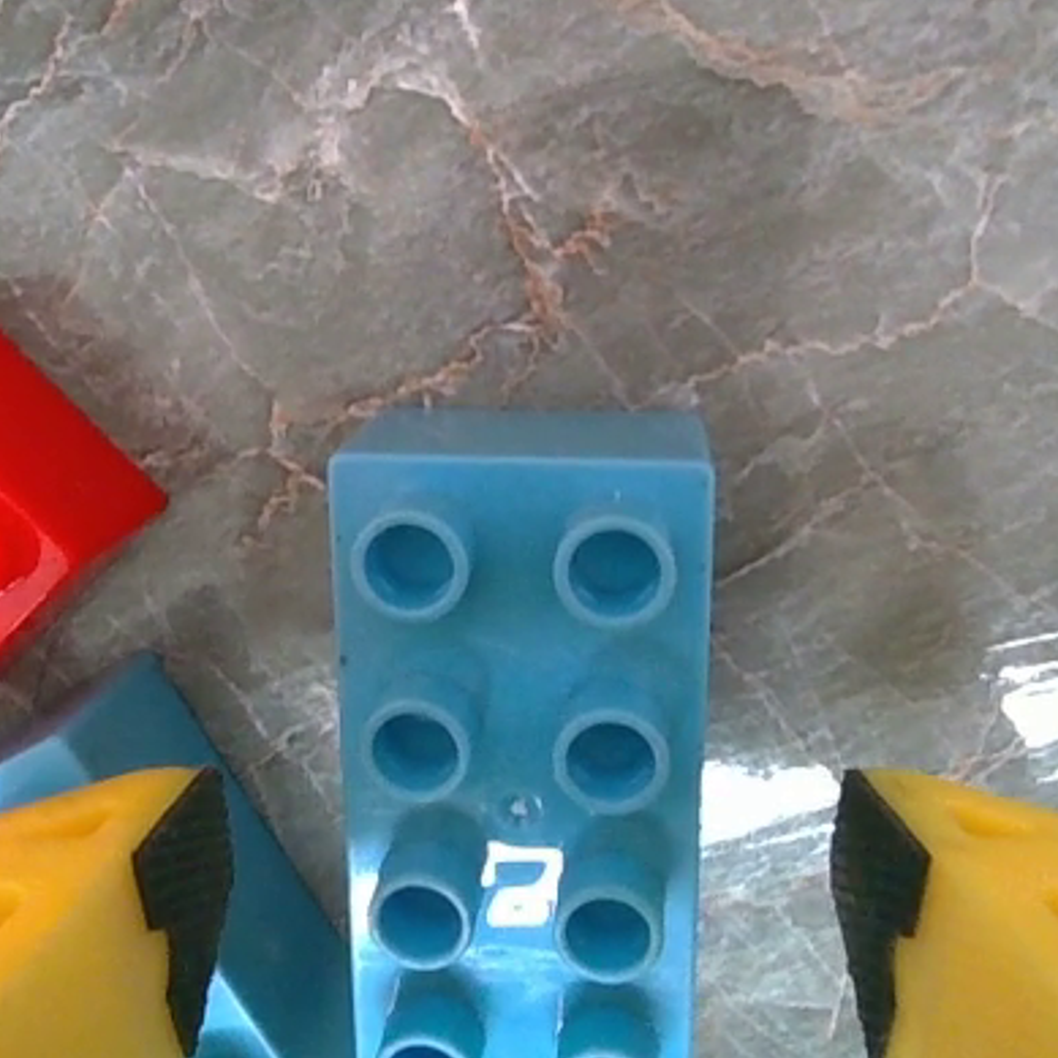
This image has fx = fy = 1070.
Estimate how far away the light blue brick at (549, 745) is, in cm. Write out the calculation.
Physical span: about 3.2 cm
Opposite edges: (341, 745), (703, 745)
Apparent span = 703 - 341 = 362 px
Depth = focal length * physical span / apparent span = 1070 * 3.2 / 362 = 9.5 cm
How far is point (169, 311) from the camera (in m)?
0.106
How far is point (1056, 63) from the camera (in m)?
0.093
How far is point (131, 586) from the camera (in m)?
0.113
